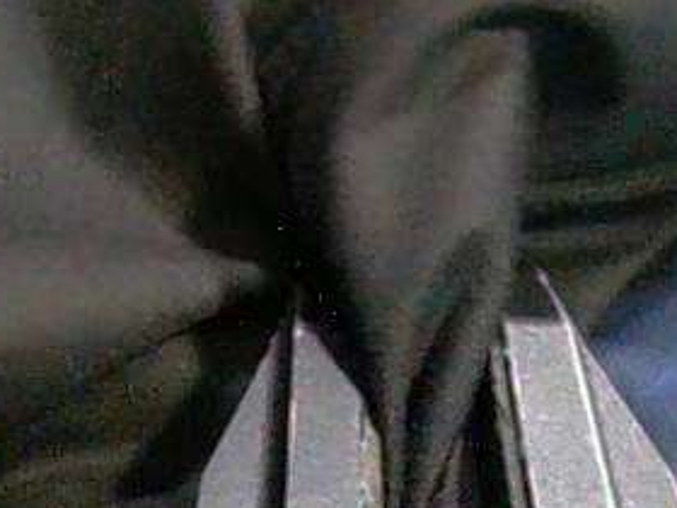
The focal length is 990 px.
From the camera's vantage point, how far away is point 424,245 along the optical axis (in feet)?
0.273

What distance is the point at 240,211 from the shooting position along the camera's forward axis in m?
0.100

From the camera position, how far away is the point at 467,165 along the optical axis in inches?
3.37

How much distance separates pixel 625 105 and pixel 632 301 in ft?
0.082

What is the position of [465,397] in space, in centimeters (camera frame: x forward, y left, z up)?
(8.1, -1.0, -1.1)

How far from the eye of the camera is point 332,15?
0.309ft

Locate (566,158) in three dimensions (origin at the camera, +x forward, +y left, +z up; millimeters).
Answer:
(102, -23, 10)

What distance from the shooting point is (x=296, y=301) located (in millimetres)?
88

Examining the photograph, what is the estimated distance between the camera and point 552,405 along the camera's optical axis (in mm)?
80

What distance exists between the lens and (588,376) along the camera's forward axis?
0.083m

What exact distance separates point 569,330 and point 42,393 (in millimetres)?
50

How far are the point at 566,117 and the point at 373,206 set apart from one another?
0.087 ft

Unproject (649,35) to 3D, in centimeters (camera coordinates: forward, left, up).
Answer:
(9.3, -2.9, 2.1)

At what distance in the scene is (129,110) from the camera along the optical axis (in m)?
0.102

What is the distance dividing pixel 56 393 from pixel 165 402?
12mm

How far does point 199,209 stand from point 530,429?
0.041 meters

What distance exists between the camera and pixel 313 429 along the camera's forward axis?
7.6 cm
